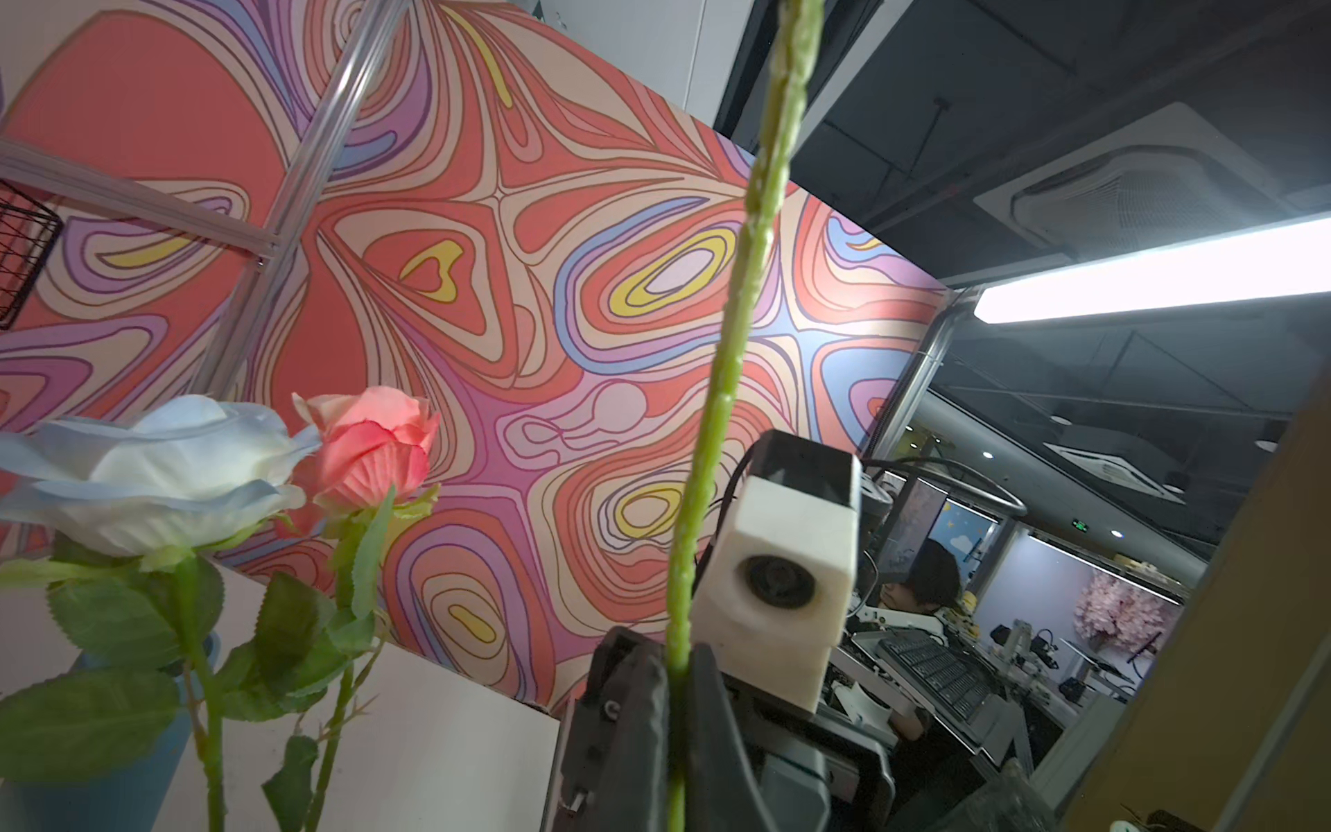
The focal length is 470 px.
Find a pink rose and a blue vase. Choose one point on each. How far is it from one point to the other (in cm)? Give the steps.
Pink rose: at (376, 428), depth ≈ 21.9 cm
Blue vase: at (118, 801), depth ≈ 32.2 cm
Gap across the image ≈ 34.6 cm
Depth gap = 32.2 - 21.9 = 10.3 cm
Total distance = √(gap across the image² + depth gap²) = √(34.6² + 10.3²) = 36.1 cm
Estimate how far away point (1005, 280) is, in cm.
69.8
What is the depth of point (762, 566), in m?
0.145
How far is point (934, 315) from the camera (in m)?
0.823
